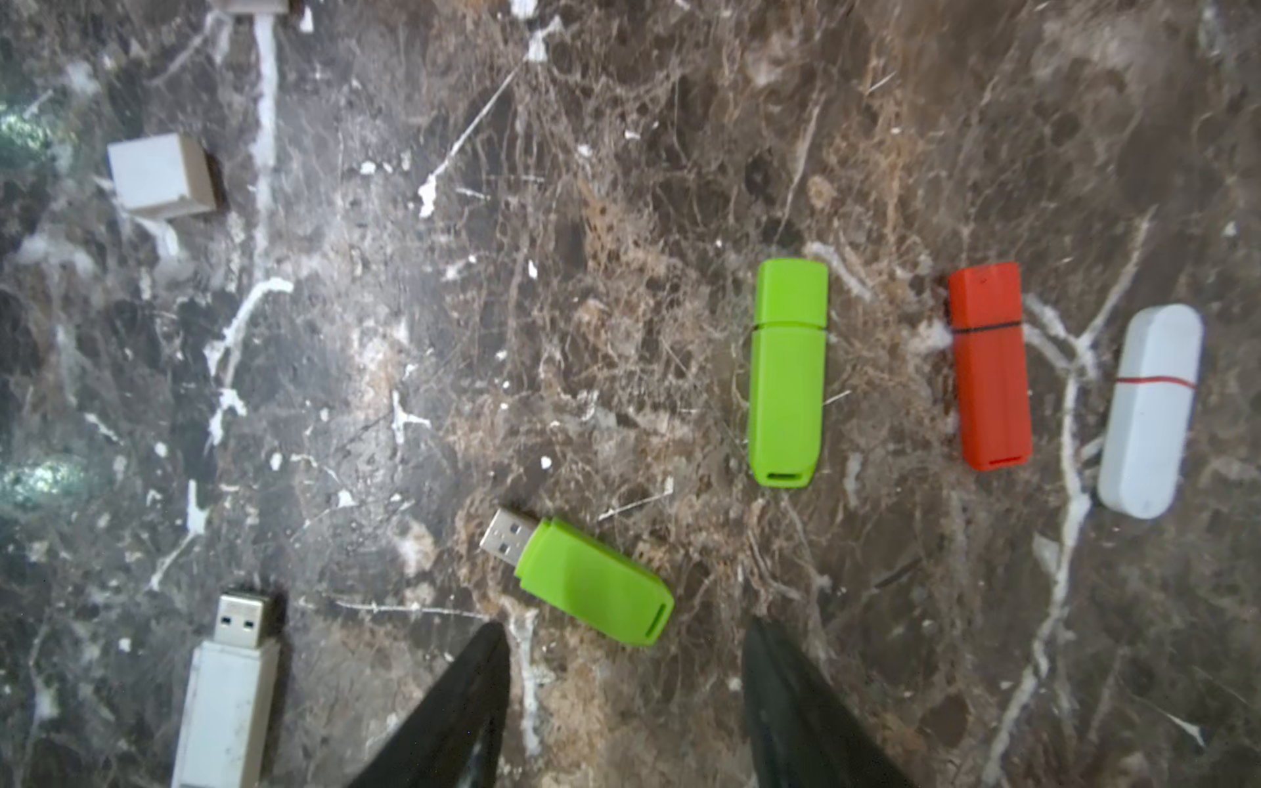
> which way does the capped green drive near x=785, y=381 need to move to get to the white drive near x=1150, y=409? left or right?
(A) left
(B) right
B
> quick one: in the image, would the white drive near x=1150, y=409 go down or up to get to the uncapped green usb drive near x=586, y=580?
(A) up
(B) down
B
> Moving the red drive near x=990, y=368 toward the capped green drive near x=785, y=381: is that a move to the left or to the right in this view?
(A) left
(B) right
A
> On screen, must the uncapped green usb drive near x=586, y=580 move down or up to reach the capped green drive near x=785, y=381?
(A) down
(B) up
B
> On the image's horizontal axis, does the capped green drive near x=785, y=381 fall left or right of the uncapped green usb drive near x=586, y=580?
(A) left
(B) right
B
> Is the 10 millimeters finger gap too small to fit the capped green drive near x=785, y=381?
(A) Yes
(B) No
A
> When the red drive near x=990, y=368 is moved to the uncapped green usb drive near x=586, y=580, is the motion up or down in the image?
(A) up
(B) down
B
